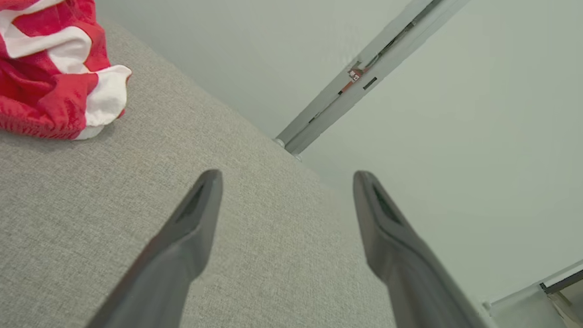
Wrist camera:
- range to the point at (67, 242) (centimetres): 18.2
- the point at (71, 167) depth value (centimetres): 21.2
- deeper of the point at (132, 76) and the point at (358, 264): point at (358, 264)
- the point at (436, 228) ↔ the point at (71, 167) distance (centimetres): 96.2
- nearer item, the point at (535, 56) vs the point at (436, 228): point at (535, 56)
